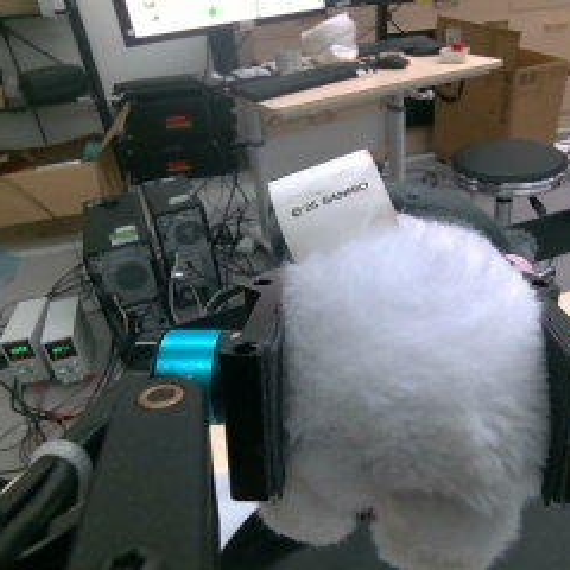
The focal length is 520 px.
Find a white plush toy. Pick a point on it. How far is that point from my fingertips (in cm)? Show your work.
Where the fingertips would meet: at (391, 319), depth ~ 11.4 cm
White plush toy: at (402, 383), depth ~ 7.7 cm
Forward = object depth - fingertip depth = 7.7 - 11.4 = -3.7 cm
Right of the fingertips ~ -0.1 cm
Down from the fingertips ~ 0.7 cm
Straight-line distance = sqrt(forward**2 + right**2 + down**2) = sqrt((-3.7)**2 + (-0.1)**2 + 0.7**2) = 3.8 cm
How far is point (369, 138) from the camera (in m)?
2.03
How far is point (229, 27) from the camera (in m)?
1.46
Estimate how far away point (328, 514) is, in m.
0.08
